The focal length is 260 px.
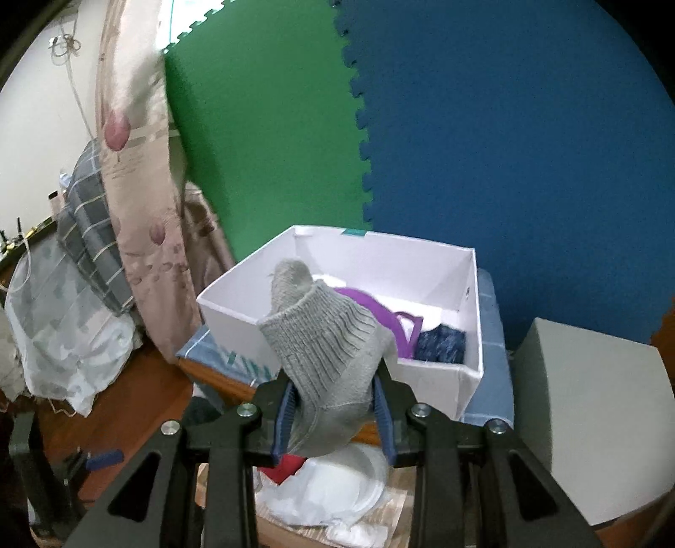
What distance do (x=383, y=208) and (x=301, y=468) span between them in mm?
560

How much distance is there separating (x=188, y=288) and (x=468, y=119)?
89.5cm

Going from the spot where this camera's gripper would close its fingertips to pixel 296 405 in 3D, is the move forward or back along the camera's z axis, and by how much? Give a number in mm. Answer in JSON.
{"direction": "back", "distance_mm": 31}

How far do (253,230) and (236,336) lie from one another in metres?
0.608

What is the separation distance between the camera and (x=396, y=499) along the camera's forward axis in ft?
1.090

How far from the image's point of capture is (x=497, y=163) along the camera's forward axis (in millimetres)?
397

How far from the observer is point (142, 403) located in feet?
2.585

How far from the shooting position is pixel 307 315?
4.14 inches

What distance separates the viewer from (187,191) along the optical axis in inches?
29.76

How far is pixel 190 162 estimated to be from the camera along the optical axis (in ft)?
2.433

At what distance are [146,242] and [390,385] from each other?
0.872 metres

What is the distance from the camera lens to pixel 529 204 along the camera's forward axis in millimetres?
405

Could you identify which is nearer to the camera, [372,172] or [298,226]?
[298,226]

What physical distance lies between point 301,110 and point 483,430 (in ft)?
2.193

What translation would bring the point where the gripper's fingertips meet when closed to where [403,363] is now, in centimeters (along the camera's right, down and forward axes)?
(5.2, 2.0, 5.8)

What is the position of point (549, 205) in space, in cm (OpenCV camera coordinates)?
(45.0, -17.8, 38.0)

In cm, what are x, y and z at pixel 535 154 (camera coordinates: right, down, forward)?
(39.8, -26.8, 34.0)

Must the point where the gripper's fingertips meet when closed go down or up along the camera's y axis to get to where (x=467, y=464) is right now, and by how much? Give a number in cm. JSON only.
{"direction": "down", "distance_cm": 1.9}

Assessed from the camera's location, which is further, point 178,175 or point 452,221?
point 178,175

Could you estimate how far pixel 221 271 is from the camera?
2.925ft

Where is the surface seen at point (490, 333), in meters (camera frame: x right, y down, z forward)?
(0.246, 0.068, 0.352)

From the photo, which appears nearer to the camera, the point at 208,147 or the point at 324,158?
the point at 324,158

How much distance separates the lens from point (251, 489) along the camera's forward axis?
0.048 meters

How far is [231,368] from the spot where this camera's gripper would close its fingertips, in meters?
0.257

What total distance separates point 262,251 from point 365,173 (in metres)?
0.327

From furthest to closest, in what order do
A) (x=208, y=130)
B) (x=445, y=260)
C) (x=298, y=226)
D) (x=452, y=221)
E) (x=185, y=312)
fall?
(x=185, y=312) → (x=208, y=130) → (x=452, y=221) → (x=298, y=226) → (x=445, y=260)

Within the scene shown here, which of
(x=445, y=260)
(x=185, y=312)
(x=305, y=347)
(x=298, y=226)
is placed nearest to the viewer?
(x=305, y=347)
